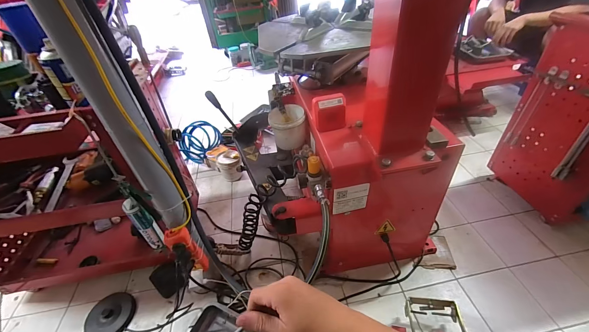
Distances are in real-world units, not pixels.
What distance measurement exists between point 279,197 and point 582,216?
114.8 centimetres

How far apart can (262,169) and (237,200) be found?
45.7 centimetres

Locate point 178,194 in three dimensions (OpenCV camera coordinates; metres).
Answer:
(-0.313, 0.077, 0.697)

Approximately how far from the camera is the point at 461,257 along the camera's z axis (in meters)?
1.014

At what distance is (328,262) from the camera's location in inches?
38.19

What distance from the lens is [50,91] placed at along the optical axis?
24.52 inches

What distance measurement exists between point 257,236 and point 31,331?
2.963 feet

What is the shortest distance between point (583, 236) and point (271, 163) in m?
1.290

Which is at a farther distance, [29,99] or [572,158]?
[572,158]

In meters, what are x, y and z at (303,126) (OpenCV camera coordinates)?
(0.032, -0.139, 0.920)

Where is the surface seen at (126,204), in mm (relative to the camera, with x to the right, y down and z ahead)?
(-498, 113, 766)

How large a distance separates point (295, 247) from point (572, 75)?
3.871 feet

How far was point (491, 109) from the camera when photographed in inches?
72.91

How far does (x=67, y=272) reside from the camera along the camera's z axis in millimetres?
1136

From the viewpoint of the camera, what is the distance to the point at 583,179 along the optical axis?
3.005 ft

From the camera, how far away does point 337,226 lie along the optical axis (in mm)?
834

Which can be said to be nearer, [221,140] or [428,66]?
[428,66]

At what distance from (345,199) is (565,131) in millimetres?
898

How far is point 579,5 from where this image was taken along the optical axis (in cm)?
170.0

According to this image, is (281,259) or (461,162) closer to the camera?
(281,259)

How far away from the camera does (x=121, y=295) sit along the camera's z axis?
1004mm

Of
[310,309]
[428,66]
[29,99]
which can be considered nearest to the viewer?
[310,309]

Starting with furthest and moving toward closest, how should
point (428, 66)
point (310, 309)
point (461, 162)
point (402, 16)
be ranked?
point (461, 162) → point (428, 66) → point (402, 16) → point (310, 309)
